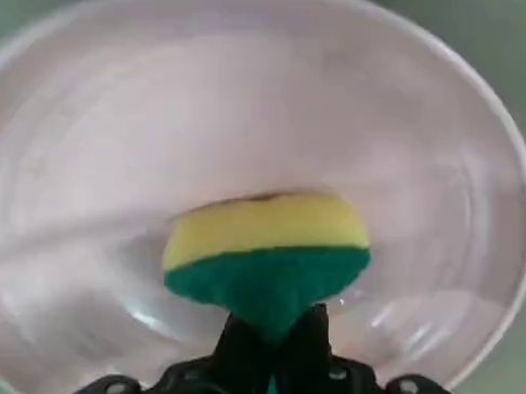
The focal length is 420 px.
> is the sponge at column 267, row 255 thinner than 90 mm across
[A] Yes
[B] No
[A] Yes
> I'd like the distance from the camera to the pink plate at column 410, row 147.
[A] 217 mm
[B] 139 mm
[B] 139 mm
